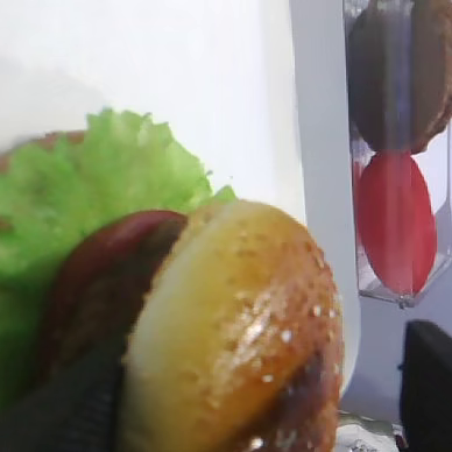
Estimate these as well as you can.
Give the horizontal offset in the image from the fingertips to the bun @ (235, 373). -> Left by 0.7 cm.
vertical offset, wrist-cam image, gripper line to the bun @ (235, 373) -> Up by 1.7 cm.
